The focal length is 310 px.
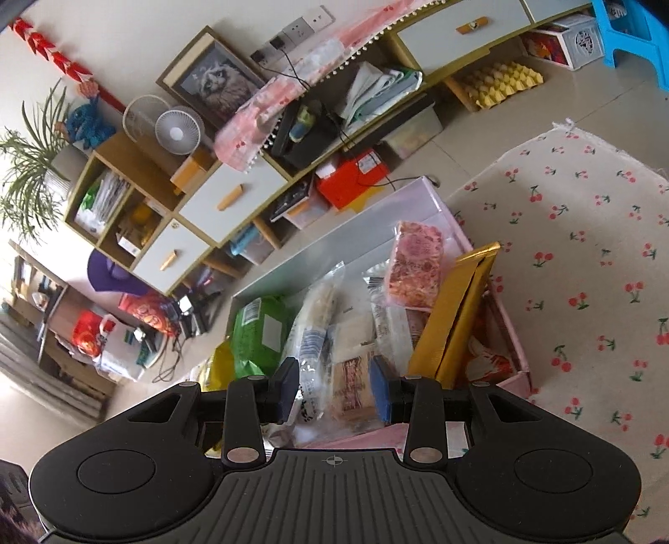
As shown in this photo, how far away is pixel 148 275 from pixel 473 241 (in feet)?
4.185

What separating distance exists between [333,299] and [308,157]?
746 mm

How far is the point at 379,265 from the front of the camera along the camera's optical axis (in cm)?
26.8

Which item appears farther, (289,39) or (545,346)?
(289,39)

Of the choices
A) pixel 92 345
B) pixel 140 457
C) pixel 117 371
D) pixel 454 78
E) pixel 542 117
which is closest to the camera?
pixel 140 457

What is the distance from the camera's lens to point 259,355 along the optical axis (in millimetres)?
267

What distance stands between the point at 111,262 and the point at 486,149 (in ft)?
4.976

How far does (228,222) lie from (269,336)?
2.812 ft

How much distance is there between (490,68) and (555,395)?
1221 millimetres

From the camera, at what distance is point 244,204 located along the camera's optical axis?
99.3cm

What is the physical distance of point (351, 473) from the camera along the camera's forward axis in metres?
0.052

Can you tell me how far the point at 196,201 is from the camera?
0.954m

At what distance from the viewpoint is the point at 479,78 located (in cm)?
86.2

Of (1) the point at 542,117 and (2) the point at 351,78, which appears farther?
(2) the point at 351,78

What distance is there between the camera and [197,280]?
125.5 cm

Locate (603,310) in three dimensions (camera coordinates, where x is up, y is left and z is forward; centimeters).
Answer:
(-1.4, -16.7, 14.1)

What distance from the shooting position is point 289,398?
0.104m

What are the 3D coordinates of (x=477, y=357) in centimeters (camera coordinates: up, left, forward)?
(-4.0, -8.1, 16.4)

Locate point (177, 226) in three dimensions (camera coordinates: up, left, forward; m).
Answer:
(0.225, 0.569, 1.010)

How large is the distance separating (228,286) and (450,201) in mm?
1169

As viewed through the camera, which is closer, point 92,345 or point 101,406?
point 92,345

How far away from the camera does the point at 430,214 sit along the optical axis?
28.0 cm

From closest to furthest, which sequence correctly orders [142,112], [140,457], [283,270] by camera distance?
[140,457]
[283,270]
[142,112]
